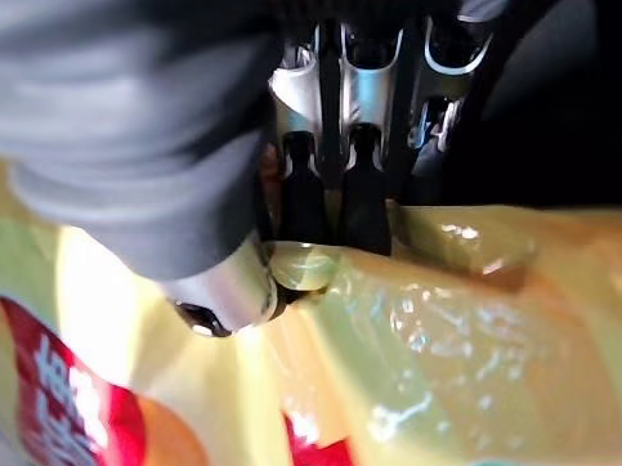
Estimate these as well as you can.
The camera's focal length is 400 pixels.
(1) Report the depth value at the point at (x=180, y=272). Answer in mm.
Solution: 63 mm.
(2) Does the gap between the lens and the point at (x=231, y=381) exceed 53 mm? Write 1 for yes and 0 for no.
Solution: 1
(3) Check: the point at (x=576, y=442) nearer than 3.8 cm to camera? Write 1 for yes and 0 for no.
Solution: 0
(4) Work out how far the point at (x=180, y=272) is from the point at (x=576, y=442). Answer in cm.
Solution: 8.5 cm.
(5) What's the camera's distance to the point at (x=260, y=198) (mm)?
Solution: 94 mm.
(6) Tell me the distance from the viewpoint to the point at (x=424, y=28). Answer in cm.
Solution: 8.2 cm.
